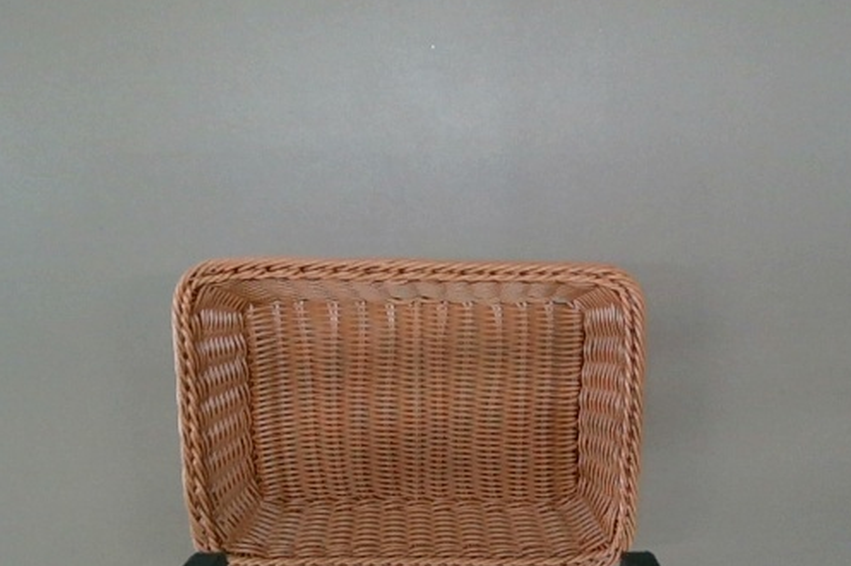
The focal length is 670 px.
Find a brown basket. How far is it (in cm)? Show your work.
Pixel: (391, 416)
Edge pixels: (180, 415), (639, 415)
Apparent size = 639 − 180 = 459 px
Real size ≈ 34.3 cm
Depth = focal length × real size / apparent size = 670 × 34.3 / 459 = 50.1 cm
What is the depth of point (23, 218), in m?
0.520
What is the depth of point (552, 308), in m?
0.542
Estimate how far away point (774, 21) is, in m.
0.508
